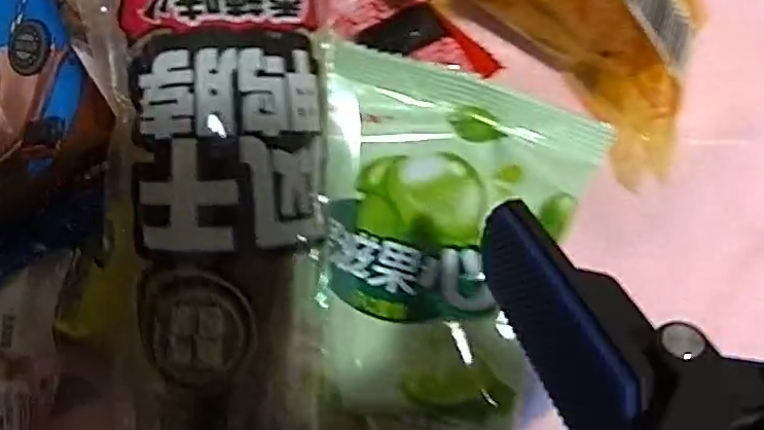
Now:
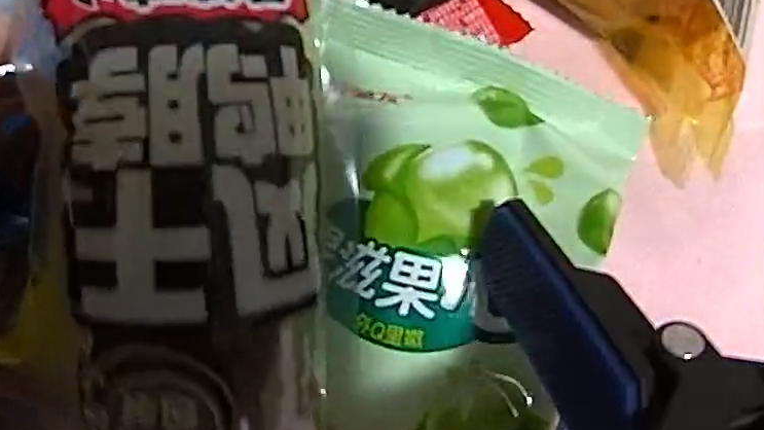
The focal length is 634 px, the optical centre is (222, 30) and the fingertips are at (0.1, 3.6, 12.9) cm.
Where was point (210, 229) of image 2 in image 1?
[238, 182]
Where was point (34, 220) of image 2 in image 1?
[105, 203]
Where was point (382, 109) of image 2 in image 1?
[370, 127]
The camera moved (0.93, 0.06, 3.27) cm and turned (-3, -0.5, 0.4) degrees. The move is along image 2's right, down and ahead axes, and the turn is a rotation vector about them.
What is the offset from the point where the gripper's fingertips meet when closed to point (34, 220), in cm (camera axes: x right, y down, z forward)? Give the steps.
Match in image 1: (105, 203)
Lens distortion: large, but it has little effect on this depth
Without the rotation = (105, 203) rotated by (3, 0.5, -0.4) degrees = (113, 168)
Disparity in x = 113 - 34 = 79 px
Pixels from centre = 113 - 222 = -109 px
Depth = (focal length · move right - pixels from centre · move ahead) / disparity = (634 · 0.93 - (-109) · 3.27) / 79 = (589.62 - (-356.43)) / 79 = 946.05 / 79 = 12.0 cm
Right of the camera ≈ -3.8 cm
Down from the camera ≈ 3.9 cm
From the fingertips = (right, down, depth) - fingertips = (-3.8, 3.9, 12.0) - (0.1, 3.6, 12.9) = (-3.9, 0.3, -0.9) cm
Would closing now pinch that exact spot? maybe
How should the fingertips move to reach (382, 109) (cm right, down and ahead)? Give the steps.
Match in image 1: (370, 127)
Lens distortion: too large to triangulate
Estimated depth ≈ 11.1 cm
Right of the camera = (x - centre x) · depth / focal length = (382 - 222) · 11.1 / 634 = 2.8 cm
Down from the camera = (y - centre y) · depth / focal length = (109 - 30) · 11.1 / 634 = 1.4 cm
From the fingertips = (right, down, depth) - fingertips = (2.8, 1.4, 11.1) - (0.1, 3.6, 12.9) = (2.7, -2.2, -1.8) cm
Would closing now pinch that exact spot? no
